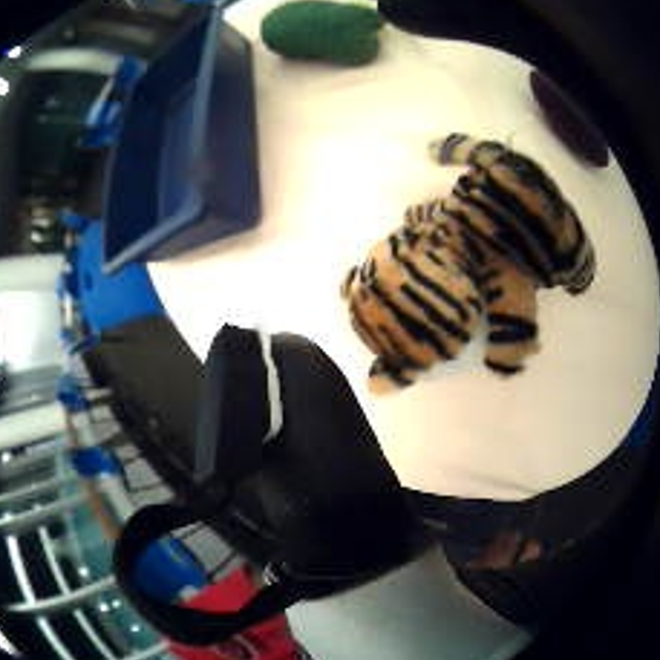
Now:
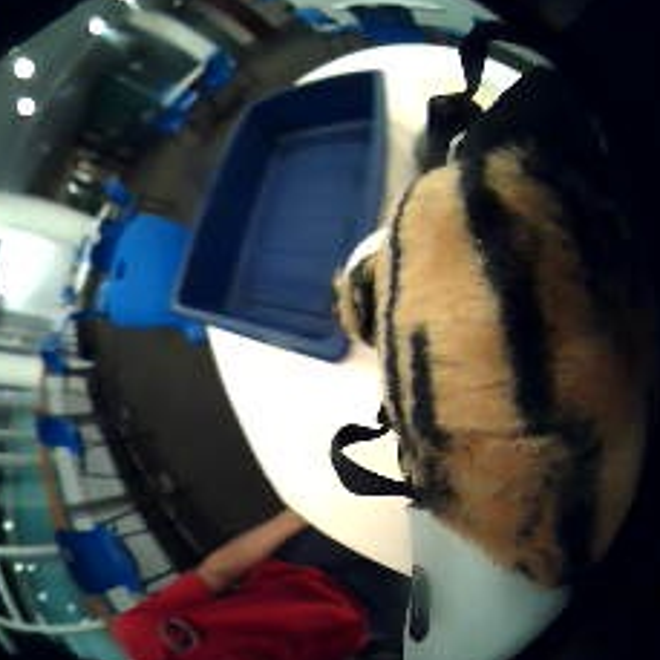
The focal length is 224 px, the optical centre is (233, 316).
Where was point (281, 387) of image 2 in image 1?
[218, 303]
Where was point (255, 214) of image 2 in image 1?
[162, 169]
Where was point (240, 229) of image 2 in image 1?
[151, 185]
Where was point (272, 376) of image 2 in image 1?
[208, 296]
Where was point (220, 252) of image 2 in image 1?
[136, 210]
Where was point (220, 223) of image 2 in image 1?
[129, 186]
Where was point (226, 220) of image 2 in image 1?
[134, 182]
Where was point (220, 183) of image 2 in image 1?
[119, 154]
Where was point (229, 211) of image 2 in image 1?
[134, 174]
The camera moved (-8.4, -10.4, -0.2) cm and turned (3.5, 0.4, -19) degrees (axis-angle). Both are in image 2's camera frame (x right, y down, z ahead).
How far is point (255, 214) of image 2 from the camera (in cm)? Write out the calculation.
Match in image 1: (162, 169)
Lens distortion: too large to triangulate
Depth ≈ 39.4 cm
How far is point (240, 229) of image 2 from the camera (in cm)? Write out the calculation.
Match in image 1: (151, 185)
Lens distortion: too large to triangulate
Depth ≈ 38.1 cm
